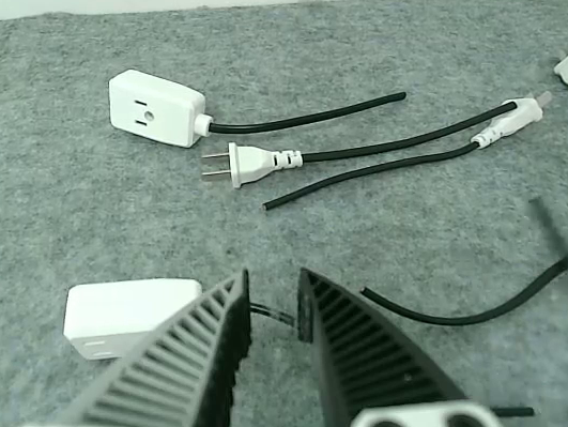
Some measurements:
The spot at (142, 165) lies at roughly 26.8 centimeters from the camera.
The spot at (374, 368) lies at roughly 9.2 centimeters from the camera.
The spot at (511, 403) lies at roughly 19.0 centimeters from the camera.
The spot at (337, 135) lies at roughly 28.4 centimeters from the camera.
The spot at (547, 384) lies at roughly 19.5 centimeters from the camera.
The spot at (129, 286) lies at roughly 19.0 centimeters from the camera.
